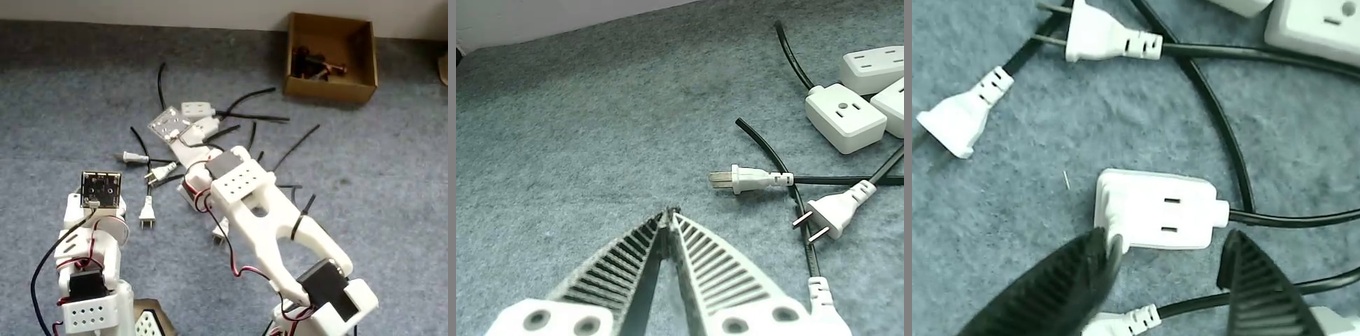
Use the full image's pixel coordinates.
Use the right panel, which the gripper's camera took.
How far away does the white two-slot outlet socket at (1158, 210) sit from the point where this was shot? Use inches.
Around 6.1 inches.
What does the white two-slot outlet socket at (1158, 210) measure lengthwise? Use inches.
It's 2.2 inches long.
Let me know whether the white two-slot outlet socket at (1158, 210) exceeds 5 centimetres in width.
no
